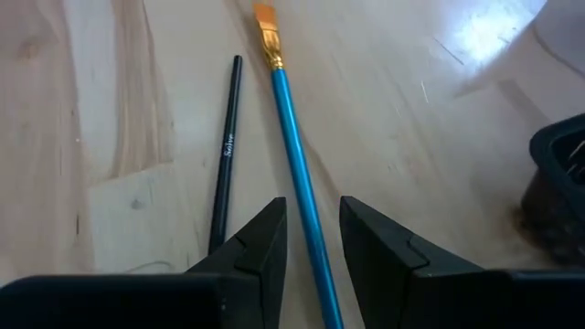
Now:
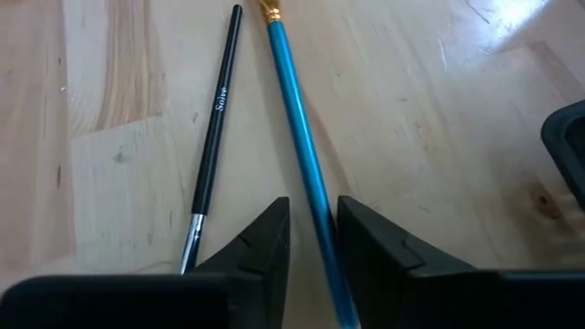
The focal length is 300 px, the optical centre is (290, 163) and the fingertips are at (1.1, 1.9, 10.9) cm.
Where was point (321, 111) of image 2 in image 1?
[321, 153]
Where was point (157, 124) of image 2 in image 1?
[169, 171]
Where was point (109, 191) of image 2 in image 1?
[127, 237]
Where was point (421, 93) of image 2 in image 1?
[409, 131]
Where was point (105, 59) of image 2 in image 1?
[116, 109]
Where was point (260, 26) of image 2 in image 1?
[262, 73]
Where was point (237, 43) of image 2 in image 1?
[239, 90]
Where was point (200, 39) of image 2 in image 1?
[205, 88]
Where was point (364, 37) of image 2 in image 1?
[355, 80]
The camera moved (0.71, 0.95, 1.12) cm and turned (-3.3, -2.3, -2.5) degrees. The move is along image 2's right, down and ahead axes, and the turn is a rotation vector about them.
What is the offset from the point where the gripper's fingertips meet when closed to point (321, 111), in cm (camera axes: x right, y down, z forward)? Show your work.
In image 1: (321, 153)
Lens distortion: small
Corrected for the turn = (321, 153) rotated by (3.3, 2.3, 2.5) degrees = (334, 137)
Shift in y = 137 - 111 = 26 px
Pixels from centre = 137 - 163 = -26 px
Depth = (focal length * move down - pixels from centre * move ahead) / shift = (300 * 0.95 - (-26) * 1.12) / 26 = (285 - (-29.12)) / 26 = 314.12 / 26 = 12.1 cm
Right of the camera = (x - centre x) * depth / focal length = (321 - 290) * 12.1 / 300 = 1.3 cm
Down from the camera = (y - centre y) * depth / focal length = (111 - 163) * 12.1 / 300 = -2.1 cm
From the fingertips = (right, down, depth) - fingertips = (1.3, -2.1, 12.1) - (1.1, 1.9, 10.9) = (0.2, -4.0, 1.2) cm
Is that point where the fingertips would close? no
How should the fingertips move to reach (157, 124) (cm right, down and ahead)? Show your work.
In image 1: (169, 171)
Lens distortion: small
Corrected for the turn = (169, 171) rotated by (3.3, 2.3, 2.5) degrees = (183, 149)
Shift in x = 183 - 157 = 26 px
Pixels from centre = 183 - 290 = -107 px
Depth = (focal length * move right - pixels from centre * move ahead) / shift = (300 * 0.71 - (-107) * 1.12) / 26 = (213 - (-119.84)) / 26 = 332.84 / 26 = 12.8 cm
Right of the camera = (x - centre x) * depth / focal length = (157 - 290) * 12.8 / 300 = -5.7 cm
Down from the camera = (y - centre y) * depth / focal length = (124 - 163) * 12.8 / 300 = -1.7 cm
From the fingertips = (right, down, depth) - fingertips = (-5.7, -1.7, 12.8) - (1.1, 1.9, 10.9) = (-6.8, -3.6, 1.9) cm
Is that point where the fingertips would close? no
